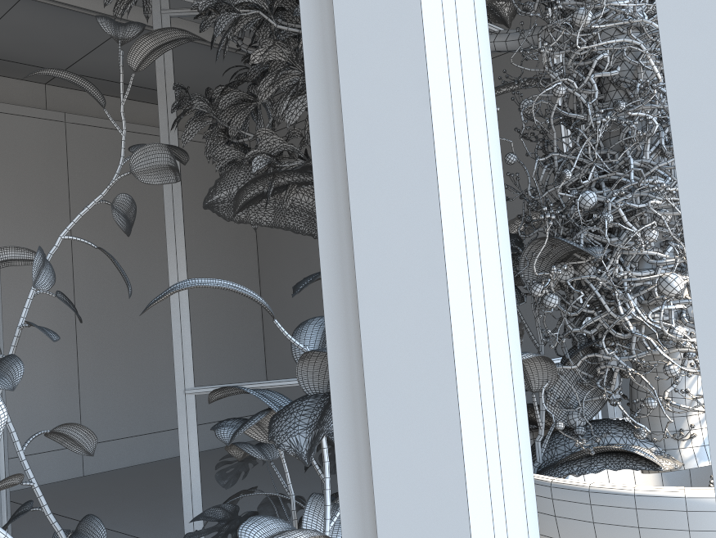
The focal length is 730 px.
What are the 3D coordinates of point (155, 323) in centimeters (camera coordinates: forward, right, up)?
(826, -233, -63)

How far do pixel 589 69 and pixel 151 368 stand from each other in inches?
303

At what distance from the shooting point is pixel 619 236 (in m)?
1.03

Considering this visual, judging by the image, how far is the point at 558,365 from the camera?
3.42ft

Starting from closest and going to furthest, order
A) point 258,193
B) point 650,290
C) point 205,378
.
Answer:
point 650,290 → point 258,193 → point 205,378

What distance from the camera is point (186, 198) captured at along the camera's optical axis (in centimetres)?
877

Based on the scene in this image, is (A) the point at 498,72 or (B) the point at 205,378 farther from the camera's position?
(B) the point at 205,378

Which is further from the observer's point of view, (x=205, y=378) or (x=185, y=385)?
(x=205, y=378)

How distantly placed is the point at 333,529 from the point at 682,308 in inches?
21.3

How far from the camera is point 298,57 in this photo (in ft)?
4.37

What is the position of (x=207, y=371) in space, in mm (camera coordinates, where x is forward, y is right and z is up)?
(8696, -1818, -1234)

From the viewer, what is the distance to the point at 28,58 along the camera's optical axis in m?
7.36

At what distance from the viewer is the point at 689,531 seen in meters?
0.79

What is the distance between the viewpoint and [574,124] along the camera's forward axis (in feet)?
3.49

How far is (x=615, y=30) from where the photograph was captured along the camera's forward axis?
41.7 inches

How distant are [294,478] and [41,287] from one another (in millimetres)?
5706

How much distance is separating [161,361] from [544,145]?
7.63 m

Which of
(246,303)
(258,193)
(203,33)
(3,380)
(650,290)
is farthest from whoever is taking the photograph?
(246,303)

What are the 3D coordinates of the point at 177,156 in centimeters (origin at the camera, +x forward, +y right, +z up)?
(142, -36, 22)

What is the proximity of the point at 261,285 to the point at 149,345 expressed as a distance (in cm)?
180

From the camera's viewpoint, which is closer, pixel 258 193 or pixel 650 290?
pixel 650 290

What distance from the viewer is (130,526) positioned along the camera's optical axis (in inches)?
205

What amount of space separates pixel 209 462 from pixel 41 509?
6.81 m
